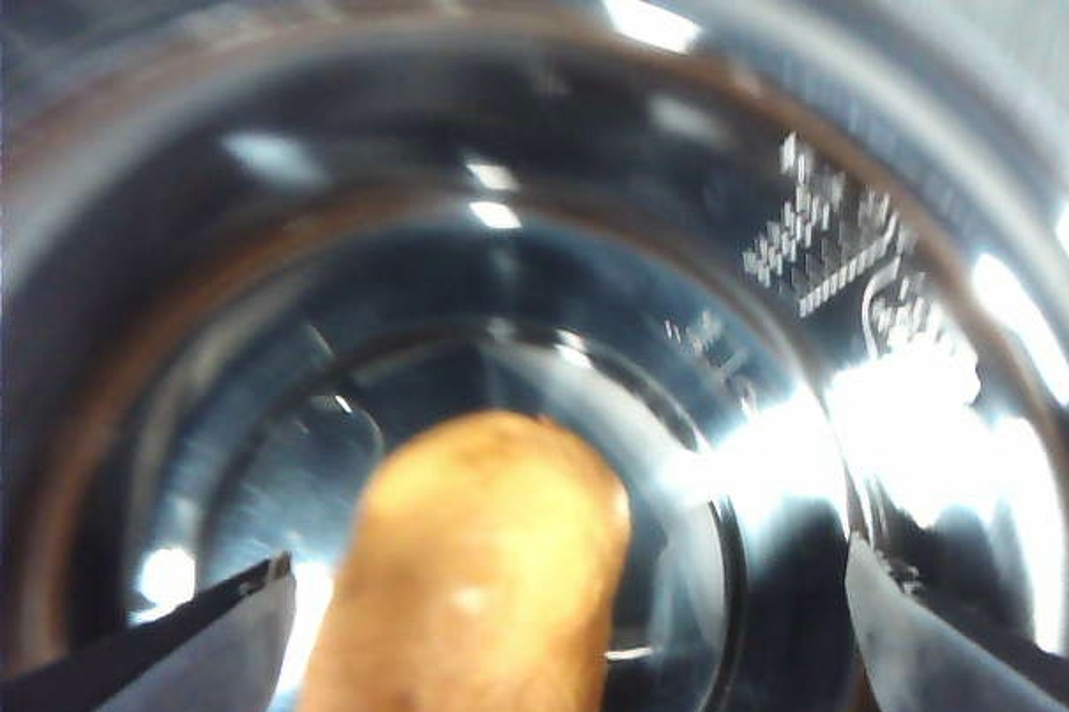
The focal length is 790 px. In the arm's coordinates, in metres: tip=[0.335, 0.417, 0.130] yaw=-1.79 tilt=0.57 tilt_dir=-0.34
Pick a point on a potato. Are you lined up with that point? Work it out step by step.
Potato: pixel (463, 619)
Where the gripper would land: (573, 575)
Offset right in the picture ~ -0.019 m
Offset up in the picture ~ -0.007 m
Picture right, in the arm's axes = (cos(yaw), sin(yaw)) = (cos(-1.79), sin(-1.79)) = (-0.217, -0.976)
Picture up, in the arm's axes = (-sin(yaw), cos(yaw)) = (0.976, -0.217)
Move = offset right * picture right + offset up * picture up = -0.019 * (-0.217, -0.976) + (-0.007) * (0.976, -0.217) = (-0.003, 0.020) m
New position = tip + move = (0.335, 0.417) + (-0.003, 0.020) = (0.332, 0.437) m
Length of the move = sqrt((-0.003)**2 + 0.020**2) = 0.02022 m
Lined up (within 0.02 m)? 0.02022 >= 0.02, so no
